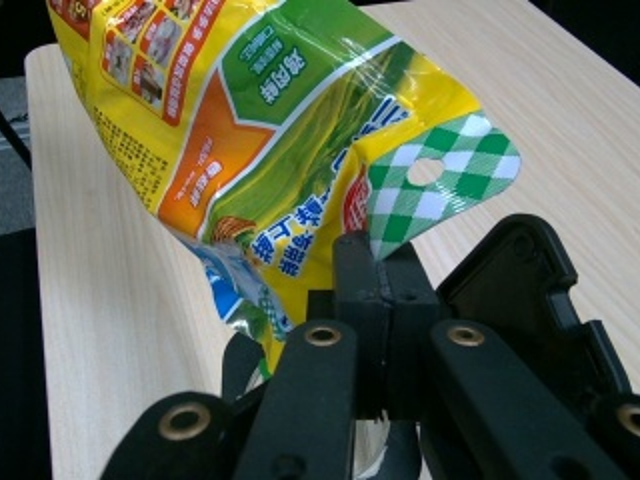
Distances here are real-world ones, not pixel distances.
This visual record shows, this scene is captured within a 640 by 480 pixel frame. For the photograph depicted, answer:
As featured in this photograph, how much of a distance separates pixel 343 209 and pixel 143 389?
0.195 metres

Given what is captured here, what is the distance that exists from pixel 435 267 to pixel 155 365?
0.193 metres

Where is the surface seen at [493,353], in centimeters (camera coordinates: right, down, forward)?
(2.7, 1.7, 6.6)

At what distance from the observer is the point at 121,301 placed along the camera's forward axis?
10.88 inches

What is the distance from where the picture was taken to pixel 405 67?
0.093 meters

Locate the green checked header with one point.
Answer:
(439,175)

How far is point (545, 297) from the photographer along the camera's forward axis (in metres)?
0.118

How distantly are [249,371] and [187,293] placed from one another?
0.420 ft

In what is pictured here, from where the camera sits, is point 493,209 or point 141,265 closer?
point 141,265

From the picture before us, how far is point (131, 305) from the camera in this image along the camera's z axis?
275 millimetres

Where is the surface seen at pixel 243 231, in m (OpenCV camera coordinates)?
(-0.023, -0.003, 0.133)

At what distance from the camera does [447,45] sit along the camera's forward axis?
0.485m

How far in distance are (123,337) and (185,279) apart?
0.166 feet

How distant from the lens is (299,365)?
0.064 meters

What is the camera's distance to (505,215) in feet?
1.122

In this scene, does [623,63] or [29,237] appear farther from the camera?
[623,63]

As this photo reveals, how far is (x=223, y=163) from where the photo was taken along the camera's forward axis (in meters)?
0.137

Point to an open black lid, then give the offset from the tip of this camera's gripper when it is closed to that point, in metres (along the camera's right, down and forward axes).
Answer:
(517, 279), offset (0.039, 0.004, -0.001)

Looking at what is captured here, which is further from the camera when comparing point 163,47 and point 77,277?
point 77,277
